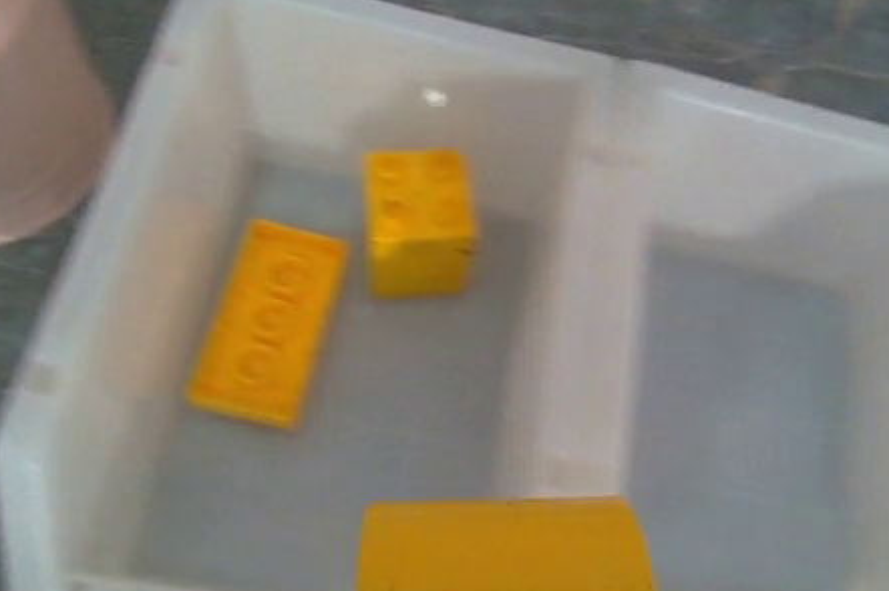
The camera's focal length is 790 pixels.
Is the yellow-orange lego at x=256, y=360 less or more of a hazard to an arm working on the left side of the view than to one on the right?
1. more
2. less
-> 1.
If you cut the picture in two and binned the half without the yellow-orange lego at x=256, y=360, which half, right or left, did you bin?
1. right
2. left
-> 1.
